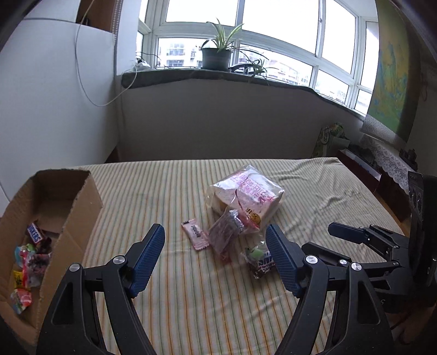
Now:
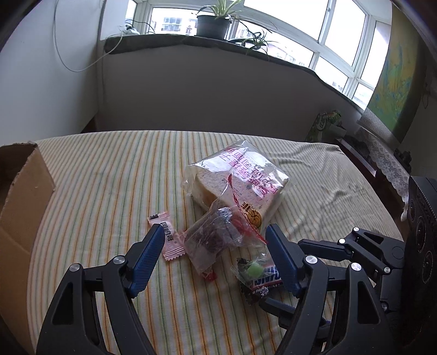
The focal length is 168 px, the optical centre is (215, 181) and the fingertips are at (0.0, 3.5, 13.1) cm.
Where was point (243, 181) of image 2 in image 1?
[247, 195]
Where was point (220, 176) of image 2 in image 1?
[231, 192]
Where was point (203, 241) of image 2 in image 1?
[221, 231]
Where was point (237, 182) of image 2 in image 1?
[243, 196]
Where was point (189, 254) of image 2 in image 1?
[212, 244]
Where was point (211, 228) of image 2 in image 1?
[225, 222]
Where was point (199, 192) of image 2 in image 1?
[217, 204]
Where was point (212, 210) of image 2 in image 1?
[225, 212]
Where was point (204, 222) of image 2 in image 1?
[220, 220]
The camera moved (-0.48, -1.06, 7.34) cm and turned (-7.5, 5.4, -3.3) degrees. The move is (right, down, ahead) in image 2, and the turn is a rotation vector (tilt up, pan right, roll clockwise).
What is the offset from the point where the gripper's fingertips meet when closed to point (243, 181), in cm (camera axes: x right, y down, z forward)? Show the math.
Match in image 1: (247, 195)
Lens distortion: small
With the camera's turn undone = (247, 195) rotated by (7.5, -5.4, 3.3) degrees = (231, 174)
Disparity in x = 231 - 243 = -12 px
Pixels from centre = 231 - 215 = 16 px
Depth = (focal length × move right - pixels from centre × move ahead) / disparity = (168 × (-0.48) - 16 × 7.34) / (-12) = (-80.64 - 117.44) / (-12) = -198.08 / (-12) = 16.5 cm
Right of the camera = (x - centre x) × depth / focal length = (243 - 215) × 16.5 / 168 = 2.8 cm
Down from the camera = (y - centre y) × depth / focal length = (181 - 181) × 16.5 / 168 = 0.0 cm
From the fingertips = (right, down, depth) - fingertips = (2.8, 0.0, 16.5) - (0.0, 3.5, 13.1) = (2.8, -3.5, 3.4) cm
Is that point where the fingertips would close? no
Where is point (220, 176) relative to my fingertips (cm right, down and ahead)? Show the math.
Match in image 1: (231, 192)
Lens distortion: small
With the camera's turn undone = (231, 192) rotated by (7.5, -5.4, 3.3) degrees = (215, 170)
Disparity in y = 170 - 176 = -6 px, too small to triangulate
Depth ≈ 15.2 cm
Right of the camera = (x - centre x) × depth / focal length = (220 - 215) × 15.2 / 168 = 0.5 cm
Down from the camera = (y - centre y) × depth / focal length = (176 - 181) × 15.2 / 168 = -0.5 cm
From the fingertips = (right, down, depth) - fingertips = (0.5, -0.5, 15.2) - (0.0, 3.5, 13.1) = (0.5, -4.0, 2.1) cm
Is that point where the fingertips would close? no
